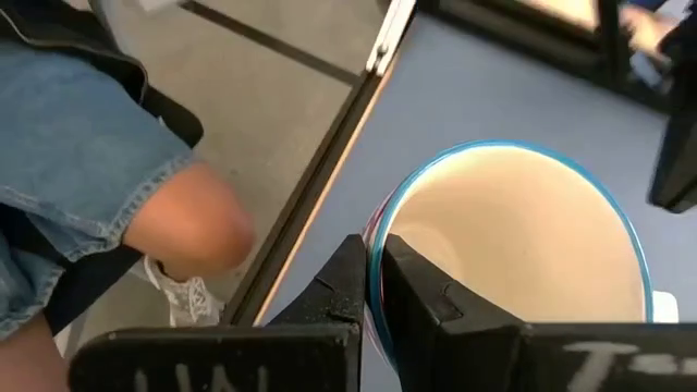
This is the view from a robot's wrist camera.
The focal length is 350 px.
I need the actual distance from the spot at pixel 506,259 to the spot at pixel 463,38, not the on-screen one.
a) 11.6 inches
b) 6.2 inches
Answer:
a)
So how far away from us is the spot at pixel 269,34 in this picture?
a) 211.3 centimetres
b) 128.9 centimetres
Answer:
b)
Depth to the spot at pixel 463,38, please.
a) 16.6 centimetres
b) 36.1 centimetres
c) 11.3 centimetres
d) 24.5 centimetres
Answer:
b)
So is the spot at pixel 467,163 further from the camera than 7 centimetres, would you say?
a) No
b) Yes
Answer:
b)
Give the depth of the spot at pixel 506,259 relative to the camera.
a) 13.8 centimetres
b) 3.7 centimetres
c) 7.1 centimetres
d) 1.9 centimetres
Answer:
a)
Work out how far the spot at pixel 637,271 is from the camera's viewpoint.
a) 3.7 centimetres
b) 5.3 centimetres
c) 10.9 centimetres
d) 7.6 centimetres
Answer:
c)
